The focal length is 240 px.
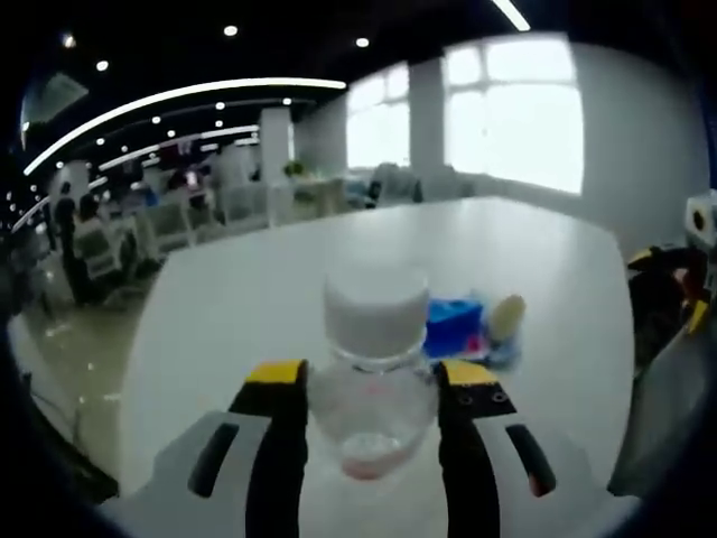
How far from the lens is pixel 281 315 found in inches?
15.66

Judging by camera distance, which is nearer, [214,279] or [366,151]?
[214,279]

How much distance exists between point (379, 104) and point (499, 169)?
7.847 ft

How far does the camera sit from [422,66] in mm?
2429

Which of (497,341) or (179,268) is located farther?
(179,268)

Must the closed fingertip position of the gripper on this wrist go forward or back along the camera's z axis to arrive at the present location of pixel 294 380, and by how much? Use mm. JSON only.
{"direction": "back", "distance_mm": 36}

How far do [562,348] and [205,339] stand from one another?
0.598 m

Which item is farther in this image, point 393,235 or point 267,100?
point 267,100

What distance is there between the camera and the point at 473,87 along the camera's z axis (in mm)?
2049

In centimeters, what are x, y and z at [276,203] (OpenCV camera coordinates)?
(-116.0, -76.0, 278.8)

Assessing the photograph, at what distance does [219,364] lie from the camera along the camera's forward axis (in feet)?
0.904

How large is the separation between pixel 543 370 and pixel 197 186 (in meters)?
3.341

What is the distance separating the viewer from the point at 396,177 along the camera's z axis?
7.946 ft

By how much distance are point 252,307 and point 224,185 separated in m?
2.117

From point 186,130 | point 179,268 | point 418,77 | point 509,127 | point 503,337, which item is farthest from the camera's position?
point 186,130

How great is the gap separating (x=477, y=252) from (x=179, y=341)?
2.512ft

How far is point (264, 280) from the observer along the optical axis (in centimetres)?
51.8

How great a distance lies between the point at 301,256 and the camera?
64.7 centimetres

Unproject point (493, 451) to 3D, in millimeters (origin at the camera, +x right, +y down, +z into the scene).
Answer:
(34, 51, 43)

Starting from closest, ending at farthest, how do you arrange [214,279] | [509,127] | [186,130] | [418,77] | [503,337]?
[503,337], [214,279], [509,127], [418,77], [186,130]

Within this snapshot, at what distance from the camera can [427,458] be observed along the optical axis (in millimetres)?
170

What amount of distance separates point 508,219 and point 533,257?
1.831ft

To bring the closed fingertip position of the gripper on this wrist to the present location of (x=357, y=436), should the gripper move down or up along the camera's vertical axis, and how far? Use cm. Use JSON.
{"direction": "down", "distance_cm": 2.3}

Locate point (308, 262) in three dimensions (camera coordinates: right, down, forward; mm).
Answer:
(-154, -2, 604)

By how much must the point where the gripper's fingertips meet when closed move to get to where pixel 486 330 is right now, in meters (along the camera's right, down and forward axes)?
(0.161, 0.038, 0.158)

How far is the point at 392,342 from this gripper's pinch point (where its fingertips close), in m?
0.065

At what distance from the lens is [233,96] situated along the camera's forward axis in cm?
338.1
